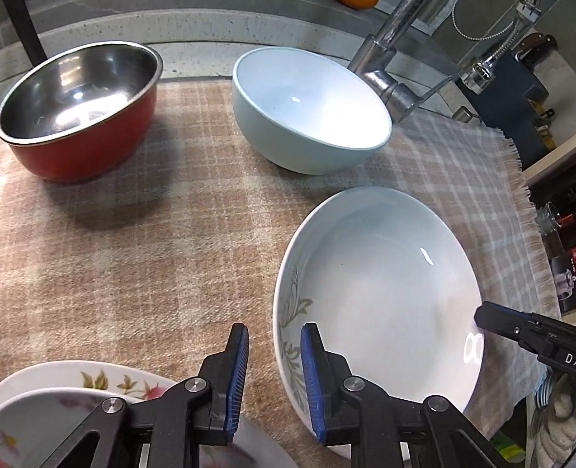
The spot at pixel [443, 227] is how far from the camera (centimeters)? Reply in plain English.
19.7 centimeters from the camera.

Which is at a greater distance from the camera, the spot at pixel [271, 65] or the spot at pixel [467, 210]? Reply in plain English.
The spot at pixel [467, 210] sits farther back.

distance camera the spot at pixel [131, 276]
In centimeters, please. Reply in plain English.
That's 13.2 centimeters.

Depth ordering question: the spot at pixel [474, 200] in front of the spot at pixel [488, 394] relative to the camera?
no

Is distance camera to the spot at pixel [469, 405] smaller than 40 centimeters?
yes

